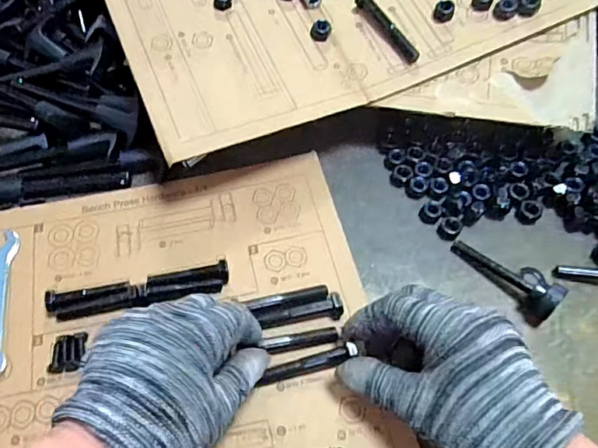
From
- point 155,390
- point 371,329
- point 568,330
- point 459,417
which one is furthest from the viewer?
point 568,330

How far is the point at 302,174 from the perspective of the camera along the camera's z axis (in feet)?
1.377

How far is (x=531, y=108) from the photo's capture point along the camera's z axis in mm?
404

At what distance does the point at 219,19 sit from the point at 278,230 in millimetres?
194

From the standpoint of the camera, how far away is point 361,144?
447 mm

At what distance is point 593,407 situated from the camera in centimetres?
34.7

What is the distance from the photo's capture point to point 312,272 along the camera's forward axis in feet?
1.233

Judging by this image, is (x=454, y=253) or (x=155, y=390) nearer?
(x=155, y=390)

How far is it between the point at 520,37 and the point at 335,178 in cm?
19.0

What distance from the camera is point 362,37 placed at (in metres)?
0.432

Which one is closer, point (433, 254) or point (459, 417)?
point (459, 417)

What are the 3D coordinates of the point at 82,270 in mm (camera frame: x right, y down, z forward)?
(-168, 36, 366)

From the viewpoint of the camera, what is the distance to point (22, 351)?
1.084 feet

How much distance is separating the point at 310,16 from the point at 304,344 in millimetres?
283

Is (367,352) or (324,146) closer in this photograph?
(367,352)

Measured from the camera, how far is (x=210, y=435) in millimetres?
255

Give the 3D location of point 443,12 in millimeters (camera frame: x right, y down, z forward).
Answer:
(121, -179, 432)

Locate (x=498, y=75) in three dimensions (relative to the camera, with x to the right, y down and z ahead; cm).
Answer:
(15.9, -12.0, 41.9)

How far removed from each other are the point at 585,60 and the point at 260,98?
259mm

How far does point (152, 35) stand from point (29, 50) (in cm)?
15.2

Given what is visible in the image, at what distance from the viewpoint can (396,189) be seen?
422 millimetres

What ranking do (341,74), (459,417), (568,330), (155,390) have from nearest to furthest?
(155,390)
(459,417)
(568,330)
(341,74)

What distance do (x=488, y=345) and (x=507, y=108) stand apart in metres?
0.209
